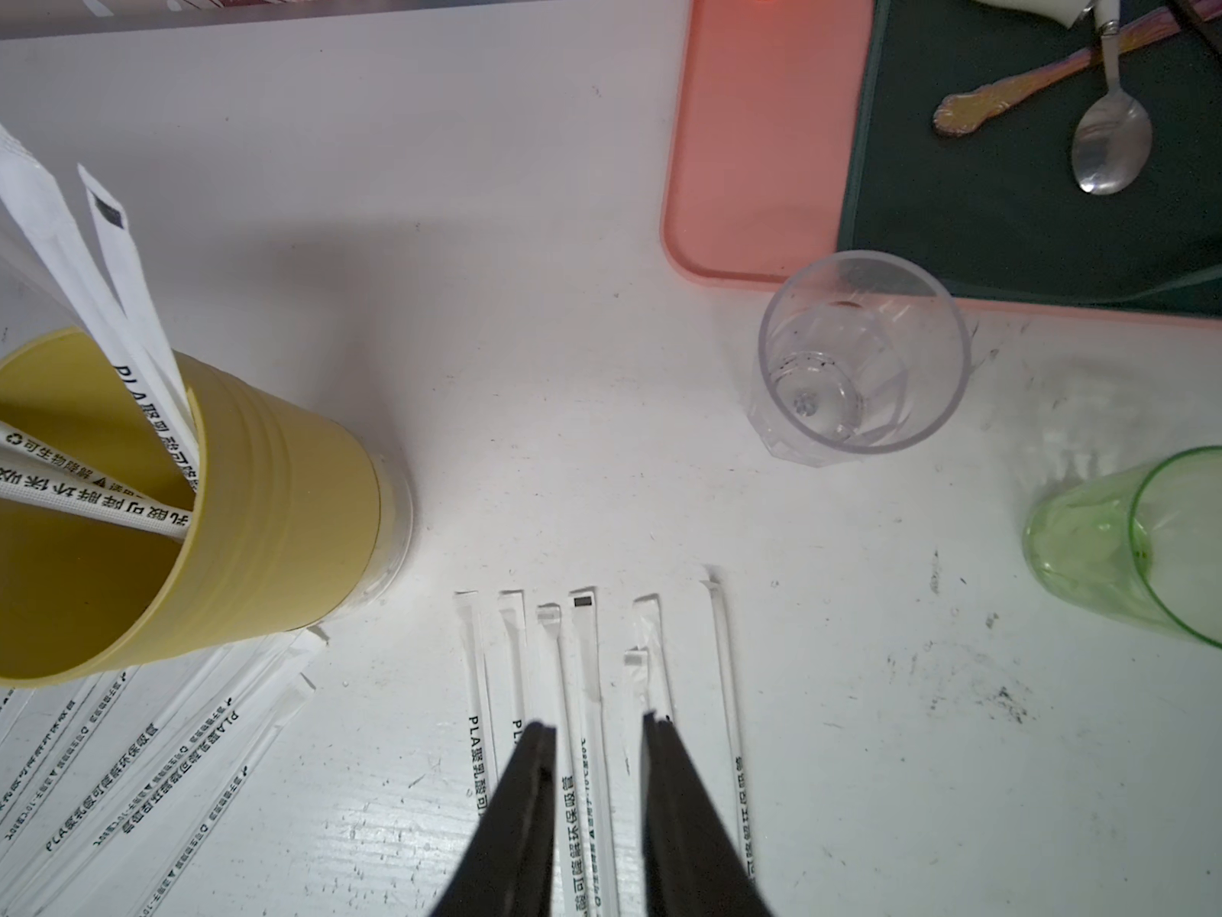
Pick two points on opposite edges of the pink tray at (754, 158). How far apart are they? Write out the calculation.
Real size ~ 11.2 cm
Opposite edges: (676, 126), (850, 150)
Size in pixels = sqrt((850 - 676)**2 + (150 - 126)**2) = 176 px
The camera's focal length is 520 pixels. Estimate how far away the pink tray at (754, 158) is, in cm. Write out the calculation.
Distance from the camera = focal length * real size / size in pixels = 520 * 11.2 / 176 = 33.1 cm
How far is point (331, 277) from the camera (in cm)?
35.9
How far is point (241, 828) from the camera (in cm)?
30.0
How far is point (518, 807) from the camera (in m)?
0.074
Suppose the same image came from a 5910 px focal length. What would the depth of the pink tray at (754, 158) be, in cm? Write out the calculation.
Distance from the camera = focal length * real size / size in pixels = 5910 * 11.2 / 176 = 376.1 cm
